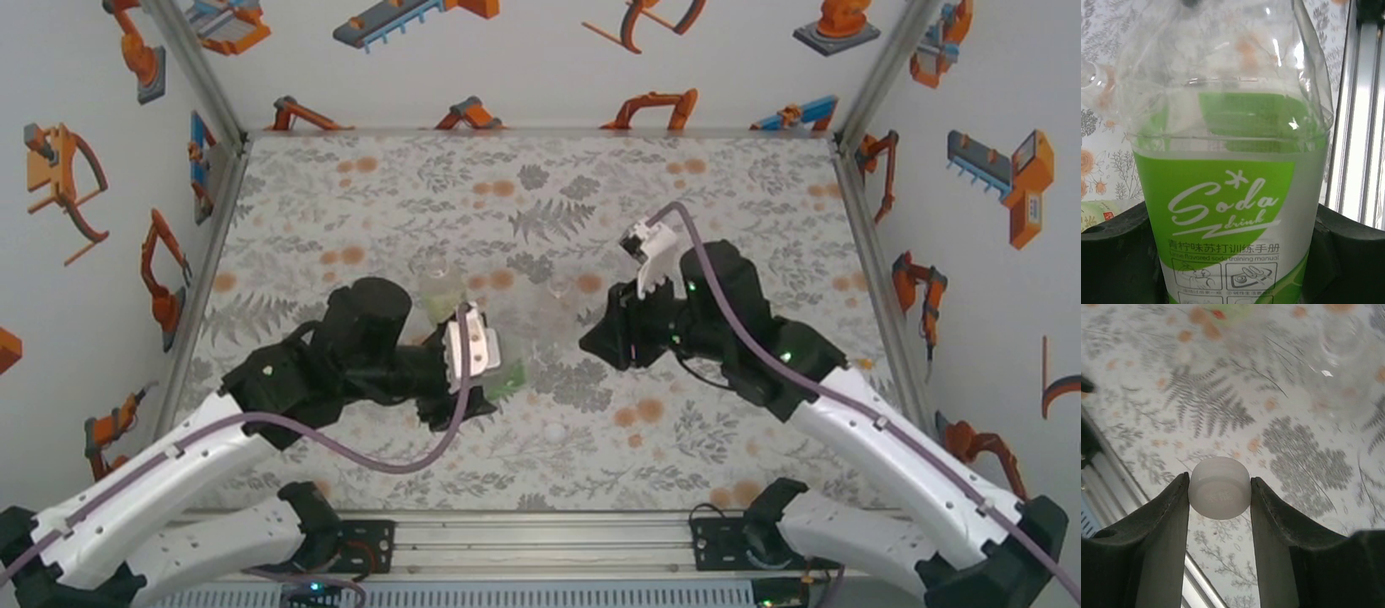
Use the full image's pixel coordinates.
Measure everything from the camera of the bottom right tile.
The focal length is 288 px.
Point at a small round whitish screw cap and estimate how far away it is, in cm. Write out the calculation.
Pixel: (1219, 490)
Edge pixels: (1219, 456), (1219, 520)
Size in the image = 520 − 456 = 64 px
Actual size ≈ 3.1 cm
Distance from the camera = focal length × actual size ÷ size in the image = 288 × 3.1 ÷ 64 = 14.0 cm
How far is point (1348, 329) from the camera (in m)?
0.36
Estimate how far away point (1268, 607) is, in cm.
8.9
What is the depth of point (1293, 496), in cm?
34.9
